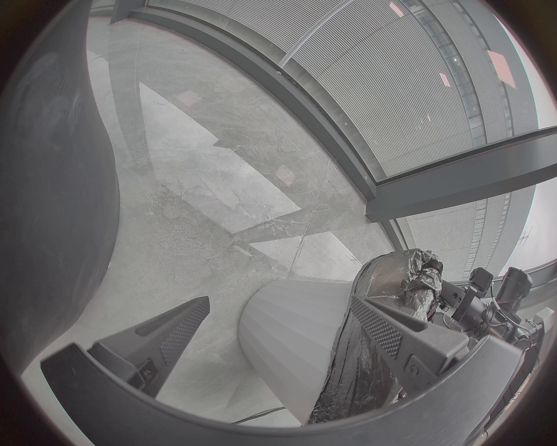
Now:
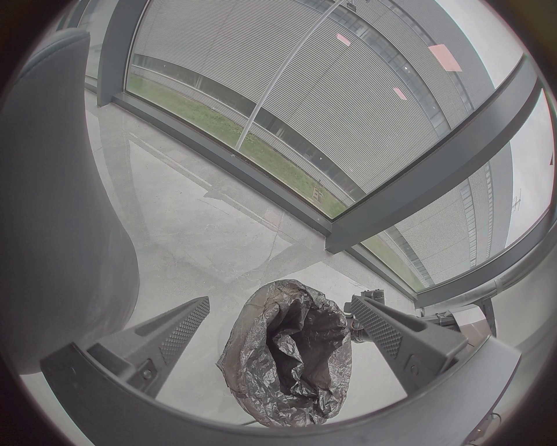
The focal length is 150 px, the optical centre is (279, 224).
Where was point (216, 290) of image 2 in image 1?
[242, 244]
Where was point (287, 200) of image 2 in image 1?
[338, 144]
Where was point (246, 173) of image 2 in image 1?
[293, 97]
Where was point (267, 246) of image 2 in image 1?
[311, 193]
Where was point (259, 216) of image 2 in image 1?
[304, 153]
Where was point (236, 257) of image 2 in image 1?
[275, 199]
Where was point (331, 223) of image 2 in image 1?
[375, 186]
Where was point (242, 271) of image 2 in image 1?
[280, 221]
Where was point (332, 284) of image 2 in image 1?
[366, 256]
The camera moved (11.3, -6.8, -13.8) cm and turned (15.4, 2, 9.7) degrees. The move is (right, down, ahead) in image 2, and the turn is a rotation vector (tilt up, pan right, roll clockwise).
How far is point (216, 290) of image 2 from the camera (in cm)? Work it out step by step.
In image 1: (242, 244)
Lens distortion: too large to triangulate
Depth by eye ≈ 38.1 cm
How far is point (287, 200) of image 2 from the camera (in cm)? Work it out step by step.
In image 1: (338, 144)
Lens distortion: too large to triangulate
Depth by eye ≈ 67.2 cm
